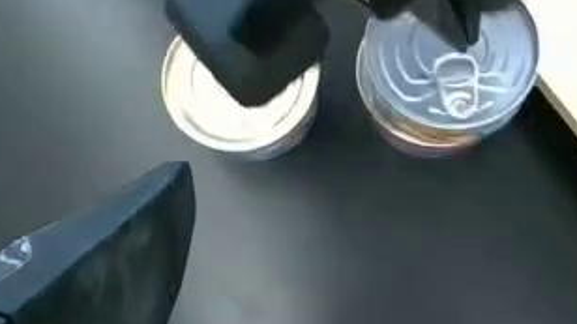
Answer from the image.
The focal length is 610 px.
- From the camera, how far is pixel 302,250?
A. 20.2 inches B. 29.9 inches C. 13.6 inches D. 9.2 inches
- C.
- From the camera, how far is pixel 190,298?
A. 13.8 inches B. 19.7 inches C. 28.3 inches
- A.
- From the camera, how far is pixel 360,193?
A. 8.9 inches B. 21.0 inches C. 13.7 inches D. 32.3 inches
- C.
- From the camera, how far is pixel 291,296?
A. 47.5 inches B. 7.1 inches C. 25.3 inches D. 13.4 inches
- D.
